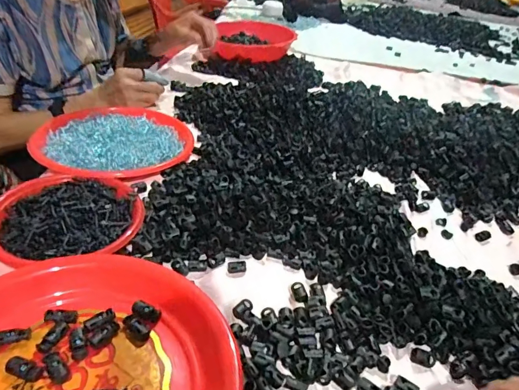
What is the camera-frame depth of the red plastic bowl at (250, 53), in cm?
102.0
